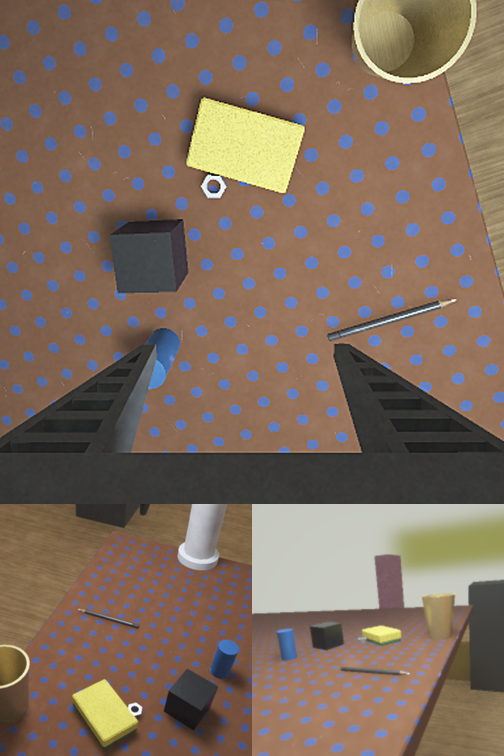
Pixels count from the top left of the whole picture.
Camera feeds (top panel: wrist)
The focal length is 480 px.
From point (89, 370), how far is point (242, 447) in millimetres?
178

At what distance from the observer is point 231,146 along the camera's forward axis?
1.299ft

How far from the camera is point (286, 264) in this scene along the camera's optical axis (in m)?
0.45

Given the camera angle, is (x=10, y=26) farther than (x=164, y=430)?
No

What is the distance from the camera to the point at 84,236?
1.487ft

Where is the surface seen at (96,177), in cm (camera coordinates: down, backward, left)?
(-6.8, -43.7, 14.3)

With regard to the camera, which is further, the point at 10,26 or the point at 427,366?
the point at 427,366

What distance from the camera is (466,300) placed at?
17.47 inches

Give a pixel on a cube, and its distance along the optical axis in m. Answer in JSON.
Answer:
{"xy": [149, 256], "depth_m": 0.399}

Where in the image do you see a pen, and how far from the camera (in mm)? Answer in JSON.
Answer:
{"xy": [389, 319], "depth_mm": 447}

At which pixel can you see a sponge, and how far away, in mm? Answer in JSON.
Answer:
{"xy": [245, 145], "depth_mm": 395}

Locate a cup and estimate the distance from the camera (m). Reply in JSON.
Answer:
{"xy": [411, 37], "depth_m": 0.384}

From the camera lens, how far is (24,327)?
1.590 ft

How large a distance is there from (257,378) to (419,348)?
157 mm

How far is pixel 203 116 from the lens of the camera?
1.282 feet

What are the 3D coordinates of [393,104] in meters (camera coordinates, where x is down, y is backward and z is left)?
(-0.122, -0.402, -0.116)

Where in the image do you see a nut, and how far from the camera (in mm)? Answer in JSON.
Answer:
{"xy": [206, 185], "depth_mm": 422}

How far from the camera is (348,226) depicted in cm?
43.3

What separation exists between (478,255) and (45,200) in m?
0.40

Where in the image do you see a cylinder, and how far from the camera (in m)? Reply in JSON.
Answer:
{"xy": [164, 354], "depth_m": 0.433}

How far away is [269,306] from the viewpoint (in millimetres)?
459

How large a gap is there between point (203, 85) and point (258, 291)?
19.2 cm
